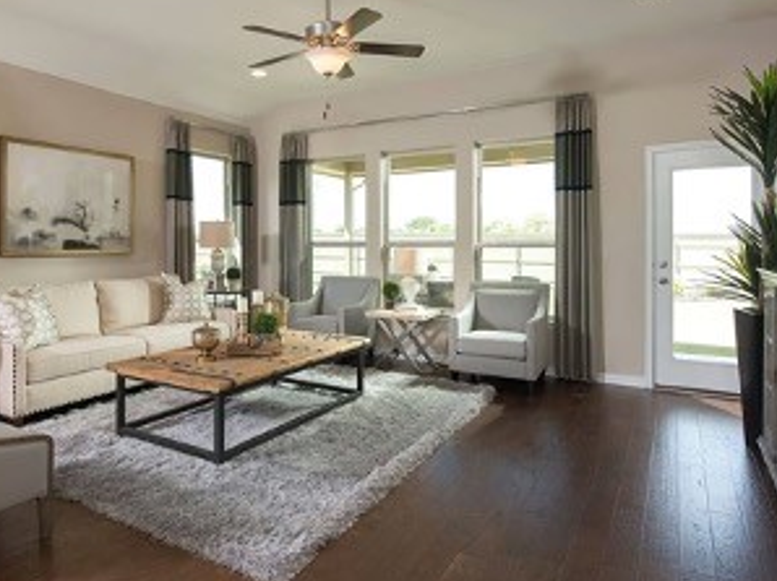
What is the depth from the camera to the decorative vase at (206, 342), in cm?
374.5
